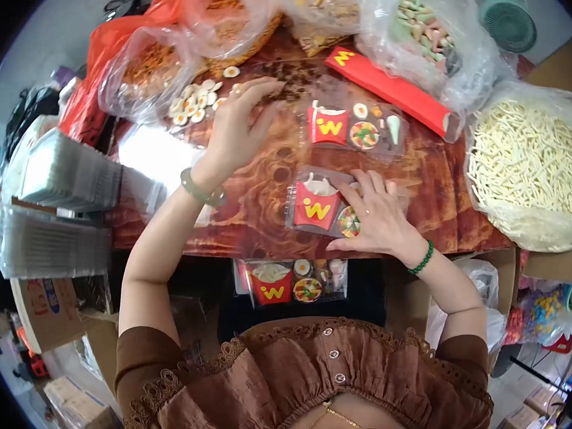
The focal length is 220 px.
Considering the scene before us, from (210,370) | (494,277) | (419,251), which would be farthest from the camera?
(494,277)

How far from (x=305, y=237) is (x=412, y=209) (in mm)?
219

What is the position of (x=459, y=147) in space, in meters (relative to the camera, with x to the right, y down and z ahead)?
(0.385, -0.154, 0.360)

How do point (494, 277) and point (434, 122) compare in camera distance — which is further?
point (494, 277)

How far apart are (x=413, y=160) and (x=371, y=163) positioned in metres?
0.103

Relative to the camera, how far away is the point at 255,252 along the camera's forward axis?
1.291ft

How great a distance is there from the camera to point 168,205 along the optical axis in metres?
0.250

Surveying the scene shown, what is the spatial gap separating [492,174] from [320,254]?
1.452ft

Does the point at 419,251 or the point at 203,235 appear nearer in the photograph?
the point at 419,251

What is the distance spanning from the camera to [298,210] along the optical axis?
366 mm

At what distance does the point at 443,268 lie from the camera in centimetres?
26.4

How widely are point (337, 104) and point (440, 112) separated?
0.870 feet

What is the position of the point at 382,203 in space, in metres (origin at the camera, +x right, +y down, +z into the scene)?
(0.150, -0.018, 0.318)

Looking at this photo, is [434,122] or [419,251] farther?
[434,122]

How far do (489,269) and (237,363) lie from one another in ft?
2.569

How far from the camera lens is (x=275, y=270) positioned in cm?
42.6

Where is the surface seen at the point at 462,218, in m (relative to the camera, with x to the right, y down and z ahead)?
(0.370, 0.006, 0.352)

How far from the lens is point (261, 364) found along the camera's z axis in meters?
0.197

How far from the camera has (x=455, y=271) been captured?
261mm

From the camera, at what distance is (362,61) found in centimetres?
37.0

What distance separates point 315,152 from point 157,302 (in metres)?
0.363

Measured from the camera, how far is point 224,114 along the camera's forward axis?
8.81 inches

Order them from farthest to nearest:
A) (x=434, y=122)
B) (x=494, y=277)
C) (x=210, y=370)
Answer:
(x=494, y=277)
(x=434, y=122)
(x=210, y=370)
